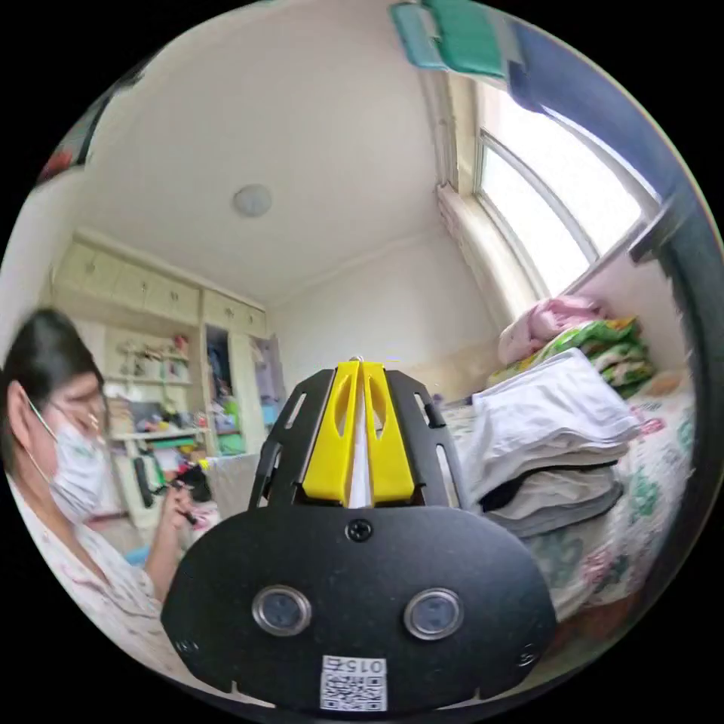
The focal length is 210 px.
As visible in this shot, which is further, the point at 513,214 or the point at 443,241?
the point at 443,241

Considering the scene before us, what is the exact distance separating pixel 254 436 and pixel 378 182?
4.294m

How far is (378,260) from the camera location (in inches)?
145.84

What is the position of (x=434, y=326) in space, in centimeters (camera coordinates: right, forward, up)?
(114.6, 325.2, 64.3)

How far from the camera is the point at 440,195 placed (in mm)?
2597

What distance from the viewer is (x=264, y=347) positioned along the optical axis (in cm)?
410.5

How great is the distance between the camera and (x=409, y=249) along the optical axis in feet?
11.623

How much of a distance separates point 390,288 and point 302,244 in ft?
5.465

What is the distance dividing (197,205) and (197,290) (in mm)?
1541

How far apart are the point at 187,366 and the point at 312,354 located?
87.16 inches

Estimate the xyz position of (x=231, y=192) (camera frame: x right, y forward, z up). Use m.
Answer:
(-1.616, 1.825, 2.162)

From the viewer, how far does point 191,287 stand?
2.796 metres

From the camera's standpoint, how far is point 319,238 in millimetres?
3129

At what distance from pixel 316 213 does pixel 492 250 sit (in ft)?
8.219

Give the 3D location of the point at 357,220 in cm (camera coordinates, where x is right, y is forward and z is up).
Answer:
(-6.1, 296.1, 233.9)

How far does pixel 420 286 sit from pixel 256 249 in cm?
277.3

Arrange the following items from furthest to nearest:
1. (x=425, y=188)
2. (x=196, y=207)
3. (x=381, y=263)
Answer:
(x=381, y=263), (x=425, y=188), (x=196, y=207)

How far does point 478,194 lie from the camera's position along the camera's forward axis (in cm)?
234.7

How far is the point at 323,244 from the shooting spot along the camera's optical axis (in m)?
3.279

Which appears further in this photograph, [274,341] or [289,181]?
[274,341]

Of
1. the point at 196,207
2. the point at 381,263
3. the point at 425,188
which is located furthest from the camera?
the point at 381,263

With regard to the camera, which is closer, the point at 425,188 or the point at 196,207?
the point at 196,207

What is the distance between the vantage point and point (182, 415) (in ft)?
8.058
